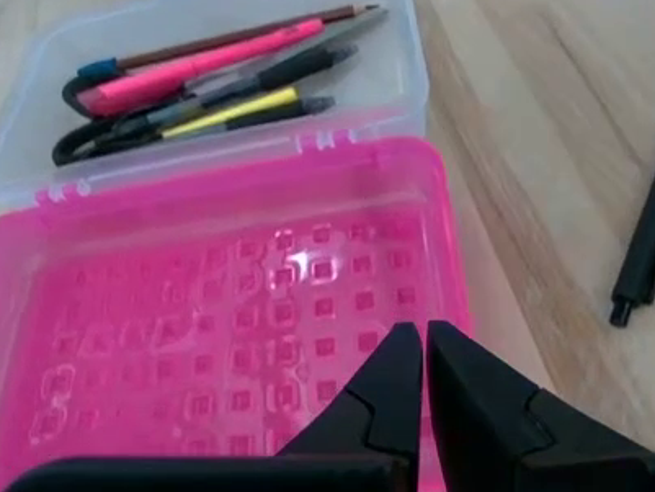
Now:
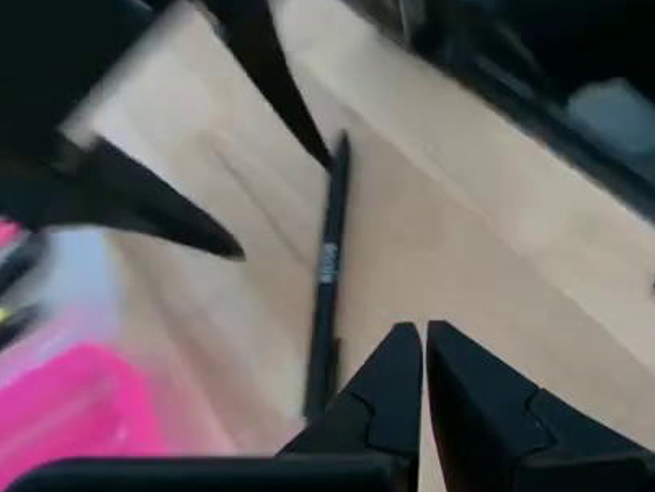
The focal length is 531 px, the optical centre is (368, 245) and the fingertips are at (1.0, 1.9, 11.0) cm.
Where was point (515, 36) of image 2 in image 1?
out of view
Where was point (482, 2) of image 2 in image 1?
out of view
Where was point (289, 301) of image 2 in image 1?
[612, 185]
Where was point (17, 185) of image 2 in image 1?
out of view
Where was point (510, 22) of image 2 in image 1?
out of view
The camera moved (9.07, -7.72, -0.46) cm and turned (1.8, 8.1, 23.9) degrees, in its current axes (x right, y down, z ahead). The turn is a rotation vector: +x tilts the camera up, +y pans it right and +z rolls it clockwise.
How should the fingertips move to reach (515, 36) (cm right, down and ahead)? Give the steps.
In image 1: out of view, so can't triangulate
Depth: about 24.0 cm
Right of the camera = (x - centre x) * depth / focal length = (515 - 368) * 24.0 / 531 = 6.6 cm
Down from the camera = (y - centre y) * depth / focal length = (36 - 245) * 24.0 / 531 = -9.4 cm
From the fingertips = (right, down, depth) - fingertips = (6.6, -9.4, 24.0) - (1.0, 1.9, 11.0) = (5.6, -11.3, 13.0) cm
Between the fingers? no
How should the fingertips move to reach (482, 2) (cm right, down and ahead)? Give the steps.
In image 1: out of view, so can't triangulate
Depth: about 24.0 cm
Right of the camera = (x - centre x) * depth / focal length = (482 - 368) * 24.0 / 531 = 5.2 cm
Down from the camera = (y - centre y) * depth / focal length = (2 - 245) * 24.0 / 531 = -11.0 cm
From the fingertips = (right, down, depth) - fingertips = (5.2, -11.0, 24.0) - (1.0, 1.9, 11.0) = (4.2, -12.9, 13.0) cm
Between the fingers? no
